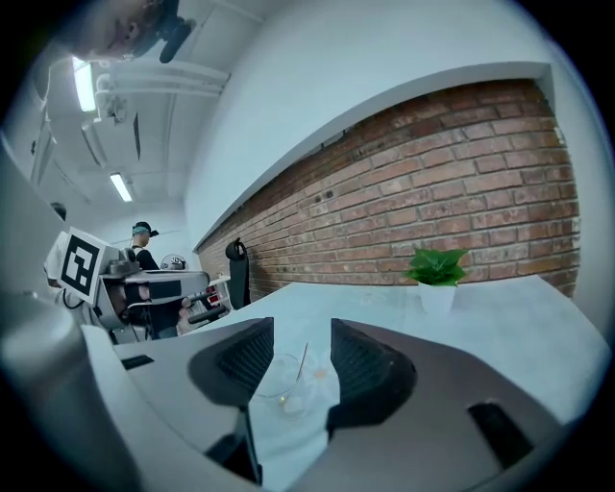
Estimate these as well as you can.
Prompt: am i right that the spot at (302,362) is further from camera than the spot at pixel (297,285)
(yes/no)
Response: No.

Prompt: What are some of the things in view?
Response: There is a potted green plant, a pale table, a wall, ceiling lights, a person in a cap, a clear round object with a thin stick, and a gripper with two dark fingers.

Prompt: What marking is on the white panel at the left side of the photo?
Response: It has a blocky black and white square marker on it.

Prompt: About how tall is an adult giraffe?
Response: An adult giraffe is usually about 4.3 to 5.5 metres tall.

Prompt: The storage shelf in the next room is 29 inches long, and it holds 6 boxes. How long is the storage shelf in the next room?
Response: 29 inches

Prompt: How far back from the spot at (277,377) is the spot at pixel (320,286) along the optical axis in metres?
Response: Approximately 0.50 meters.

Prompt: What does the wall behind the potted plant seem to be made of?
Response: It seems to be made of bricks.

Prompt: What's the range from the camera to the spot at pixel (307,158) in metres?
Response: Approximately 0.69 meters.

